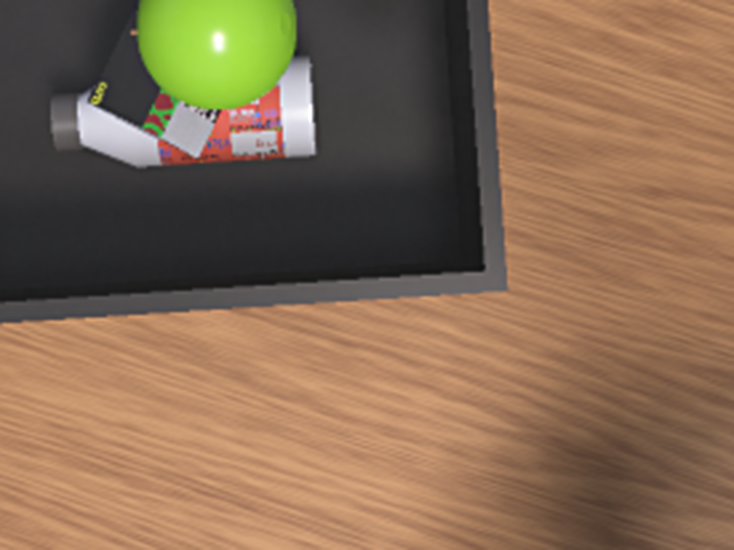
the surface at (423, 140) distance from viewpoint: 97.0 cm
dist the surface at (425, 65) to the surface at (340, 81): 4.4 cm
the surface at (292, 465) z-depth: 97.8 cm
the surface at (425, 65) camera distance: 96.8 cm
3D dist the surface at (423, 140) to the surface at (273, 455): 17.8 cm
